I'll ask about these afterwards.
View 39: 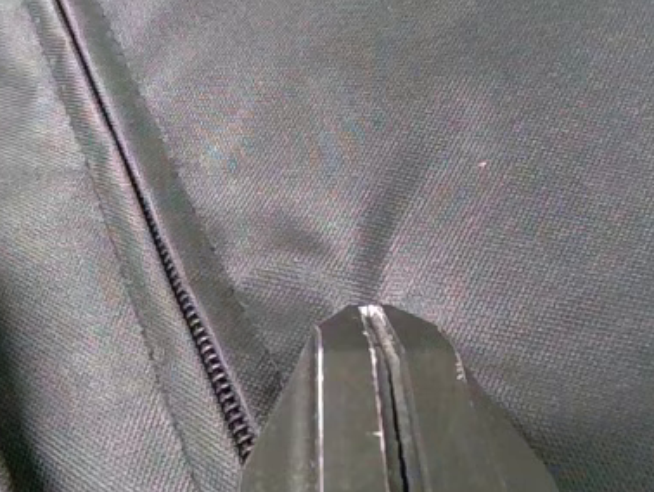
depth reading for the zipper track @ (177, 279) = 11.4 centimetres
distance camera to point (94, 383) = 10.7 centimetres
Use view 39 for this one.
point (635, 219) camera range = 10.4 centimetres
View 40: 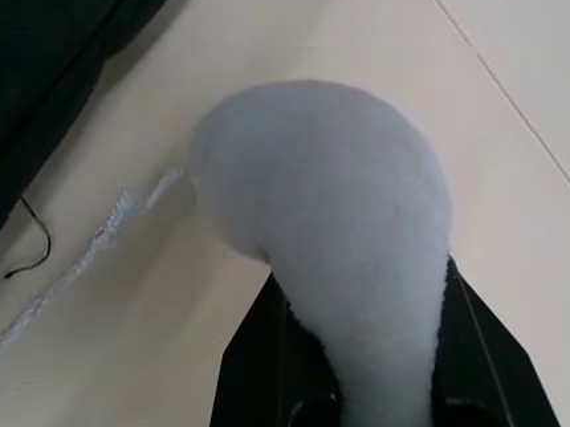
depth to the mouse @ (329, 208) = 6.0 centimetres
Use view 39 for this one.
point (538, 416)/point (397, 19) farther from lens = point (397, 19)
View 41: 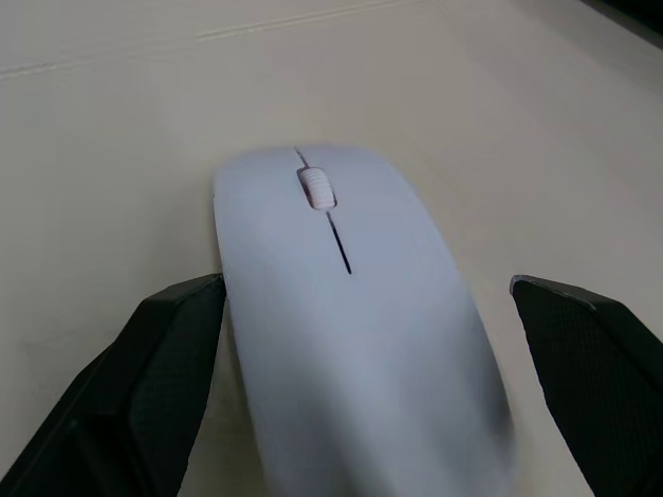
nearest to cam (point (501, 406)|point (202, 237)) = point (501, 406)
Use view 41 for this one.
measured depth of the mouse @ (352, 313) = 8.9 centimetres
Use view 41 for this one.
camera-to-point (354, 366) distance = 8.1 centimetres
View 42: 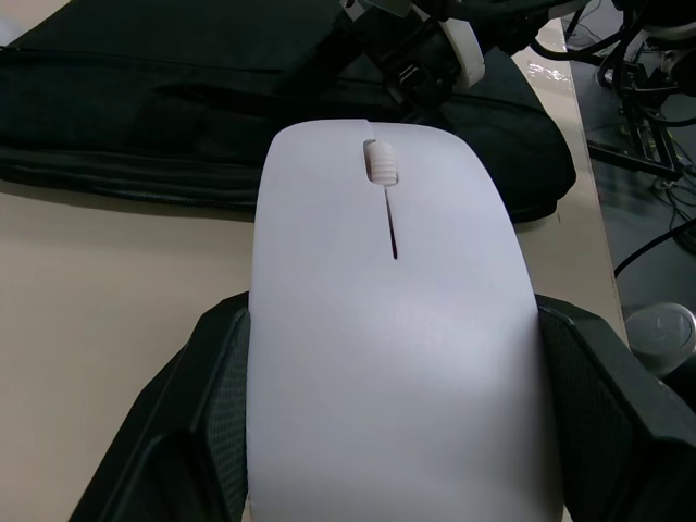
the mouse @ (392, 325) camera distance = 7.9 centimetres
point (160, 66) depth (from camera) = 27.8 centimetres
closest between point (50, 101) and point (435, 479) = point (435, 479)
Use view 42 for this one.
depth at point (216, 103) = 26.3 centimetres
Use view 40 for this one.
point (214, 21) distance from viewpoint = 14.9 centimetres
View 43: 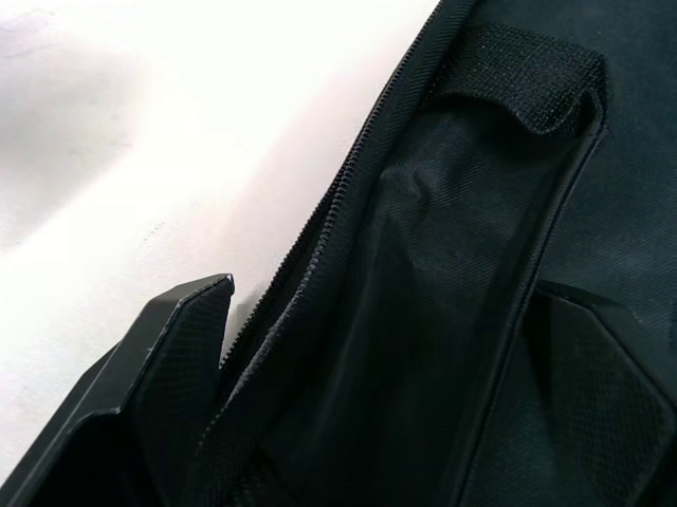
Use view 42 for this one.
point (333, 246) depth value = 8.7 centimetres
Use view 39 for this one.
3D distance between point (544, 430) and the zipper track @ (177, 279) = 6.2 centimetres
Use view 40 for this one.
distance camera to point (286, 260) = 6.4 centimetres
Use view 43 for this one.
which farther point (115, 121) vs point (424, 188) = point (115, 121)
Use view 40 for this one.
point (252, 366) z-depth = 6.2 centimetres
